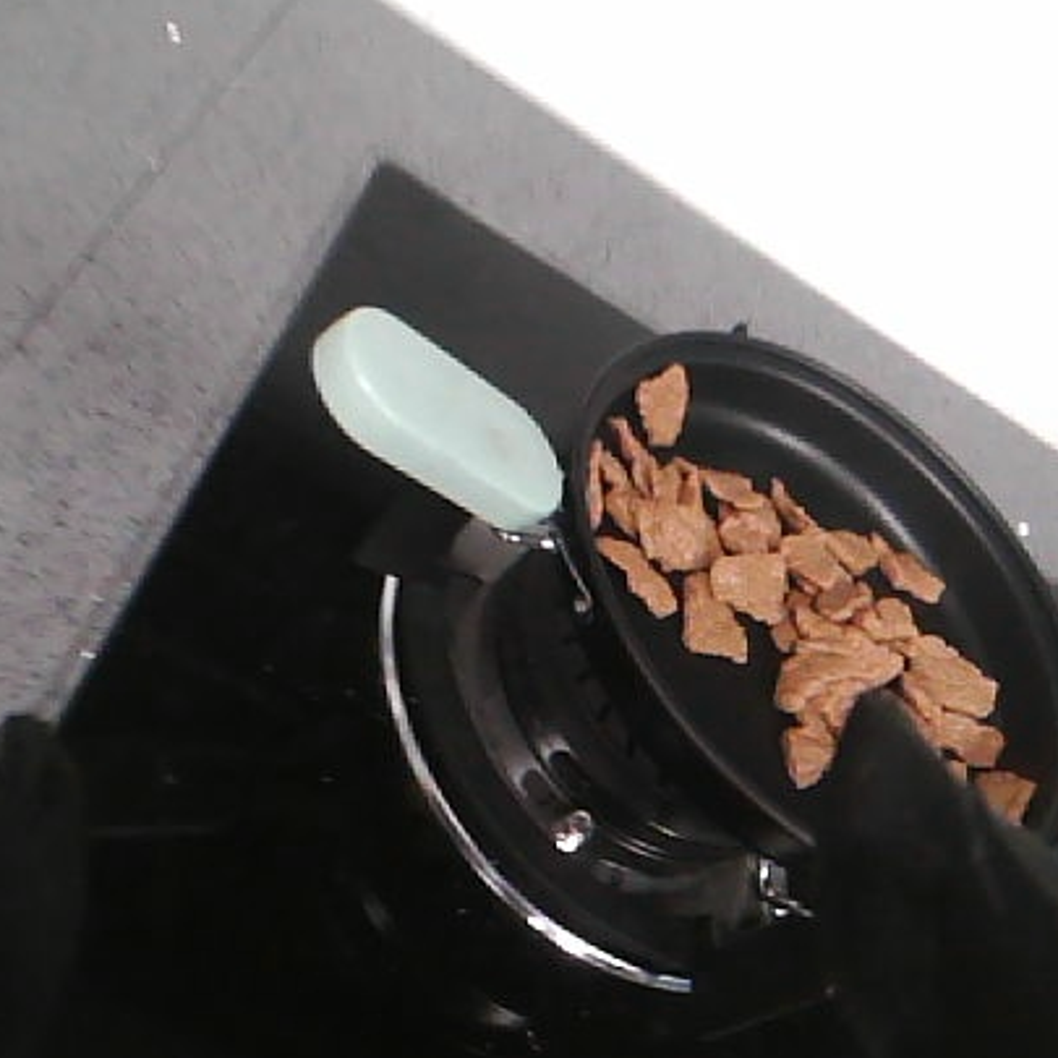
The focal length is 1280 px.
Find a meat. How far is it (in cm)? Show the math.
Position in the image: (662, 398)
Edges: (662, 372), (662, 445)
Apparent size = 445 - 372 = 73 px
Real size ≈ 2.0 cm
Distance = focal length * real size / apparent size = 1280 * 2.0 / 73 = 35.1 cm
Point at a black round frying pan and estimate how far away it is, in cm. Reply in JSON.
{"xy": [774, 414], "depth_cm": 38.2}
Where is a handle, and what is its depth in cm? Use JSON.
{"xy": [408, 400], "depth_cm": 24.0}
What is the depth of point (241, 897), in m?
0.296
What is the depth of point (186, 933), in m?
0.285
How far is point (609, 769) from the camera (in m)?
0.334
